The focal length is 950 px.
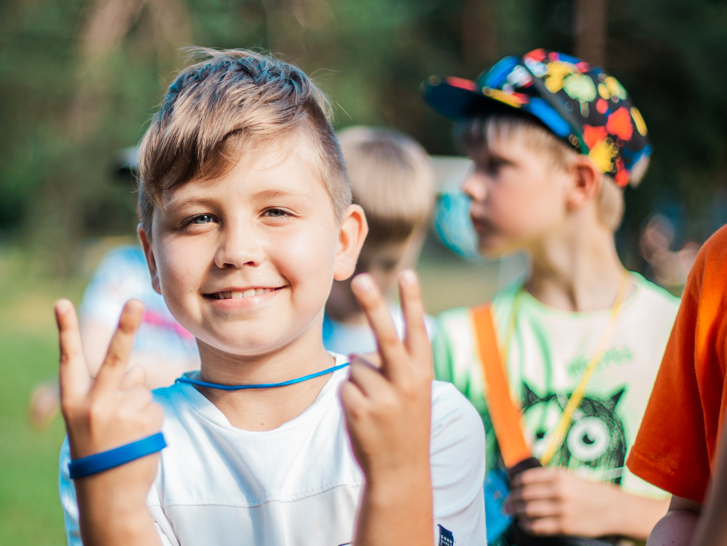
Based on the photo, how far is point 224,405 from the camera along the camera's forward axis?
1701 mm

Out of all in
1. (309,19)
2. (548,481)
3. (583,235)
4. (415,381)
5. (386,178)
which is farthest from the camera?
(309,19)

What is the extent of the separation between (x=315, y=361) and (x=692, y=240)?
25.9m

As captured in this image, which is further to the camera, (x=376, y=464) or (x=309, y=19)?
(x=309, y=19)

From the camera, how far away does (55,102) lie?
2292 centimetres

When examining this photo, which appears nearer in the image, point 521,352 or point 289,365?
point 289,365

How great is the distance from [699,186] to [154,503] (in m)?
27.7

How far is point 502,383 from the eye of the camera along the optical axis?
2.64 metres

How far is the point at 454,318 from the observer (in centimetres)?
280

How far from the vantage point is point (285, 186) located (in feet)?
5.46

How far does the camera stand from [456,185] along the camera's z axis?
20.5ft

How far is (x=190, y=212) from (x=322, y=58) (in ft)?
72.4

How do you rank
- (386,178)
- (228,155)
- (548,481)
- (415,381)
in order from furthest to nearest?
(386,178) → (548,481) → (228,155) → (415,381)

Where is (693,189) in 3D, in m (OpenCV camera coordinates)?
(8.91, -2.24, 27.55)

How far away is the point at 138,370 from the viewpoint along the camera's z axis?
4.37ft

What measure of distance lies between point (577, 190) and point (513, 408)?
695 mm

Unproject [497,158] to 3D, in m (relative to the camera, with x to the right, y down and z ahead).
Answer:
(0.38, -0.33, 2.87)

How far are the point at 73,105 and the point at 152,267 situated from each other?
22.3 meters

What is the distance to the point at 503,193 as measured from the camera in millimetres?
2862

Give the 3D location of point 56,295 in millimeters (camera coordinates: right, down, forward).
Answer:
(-7253, 522, 21892)

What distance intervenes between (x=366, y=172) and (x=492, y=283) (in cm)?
2165

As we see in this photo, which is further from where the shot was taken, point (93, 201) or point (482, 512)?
point (93, 201)

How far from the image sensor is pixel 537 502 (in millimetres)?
2343
